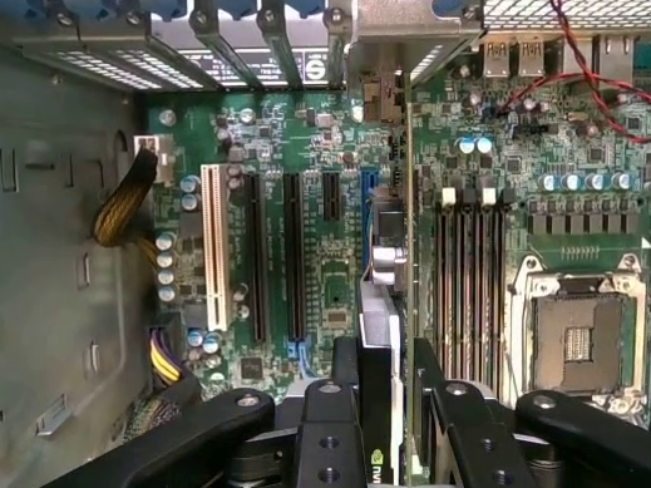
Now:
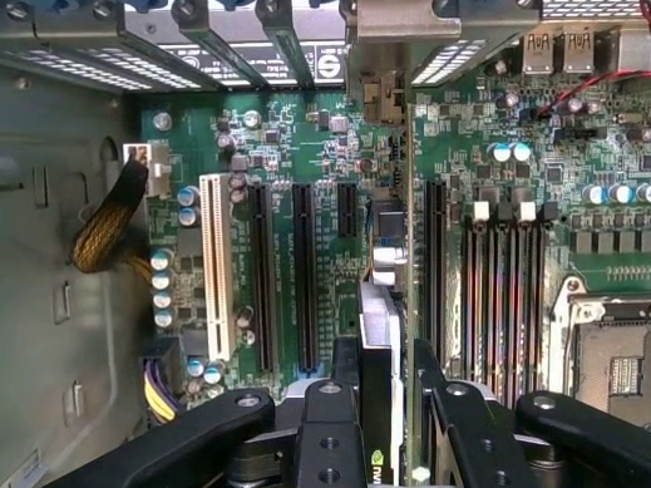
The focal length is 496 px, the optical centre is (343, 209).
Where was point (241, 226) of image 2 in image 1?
[237, 211]
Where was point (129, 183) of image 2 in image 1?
[144, 167]
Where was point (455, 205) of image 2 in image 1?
[427, 192]
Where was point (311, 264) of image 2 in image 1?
[299, 245]
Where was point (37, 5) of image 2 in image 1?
[82, 15]
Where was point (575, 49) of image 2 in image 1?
[528, 56]
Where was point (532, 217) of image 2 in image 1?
[493, 201]
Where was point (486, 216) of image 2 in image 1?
[452, 201]
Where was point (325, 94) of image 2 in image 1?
[312, 94]
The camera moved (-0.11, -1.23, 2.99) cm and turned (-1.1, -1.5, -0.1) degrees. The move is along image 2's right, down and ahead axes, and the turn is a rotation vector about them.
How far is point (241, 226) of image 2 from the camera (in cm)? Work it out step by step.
Same point in image 1: (237, 211)
Lens distortion: small
Corrected for the turn = (237, 211) rotated by (1.1, 1.5, 0.1) degrees = (251, 201)
Parallax in y = 201 - 226 = -25 px
Pixels from centre = 201 - 209 = -8 px
Depth = (focal length * move down - pixels from centre * move ahead) / parallax = (496 * (-1.23) - (-8) * 2.99) / (-25) = (-610.08 - (-23.92)) / (-25) = -586.16 / (-25) = 23.4 cm
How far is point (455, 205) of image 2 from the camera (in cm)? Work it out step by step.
Same point in image 1: (427, 192)
Lens distortion: small
Corrected for the turn = (427, 192) rotated by (1.1, 1.5, 0.1) degrees = (441, 183)
Parallax in y = 183 - 205 = -22 px
Pixels from centre = 183 - 209 = -26 px
Depth = (focal length * move down - pixels from centre * move ahead) / parallax = (496 * (-1.23) - (-26) * 2.99) / (-22) = (-610.08 - (-77.74)) / (-22) = -532.34 / (-22) = 24.2 cm
